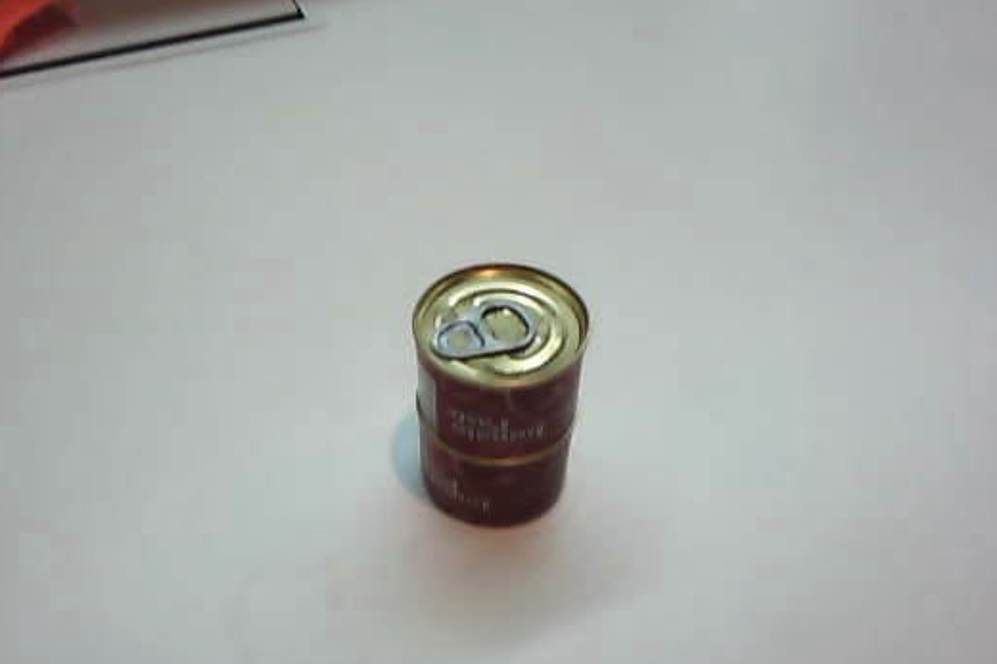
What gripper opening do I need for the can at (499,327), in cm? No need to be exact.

roughly 5 centimeters

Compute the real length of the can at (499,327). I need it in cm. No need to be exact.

I'd guess 9 centimeters.

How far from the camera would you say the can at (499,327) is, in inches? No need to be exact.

The camera is 10 inches from the can at (499,327).

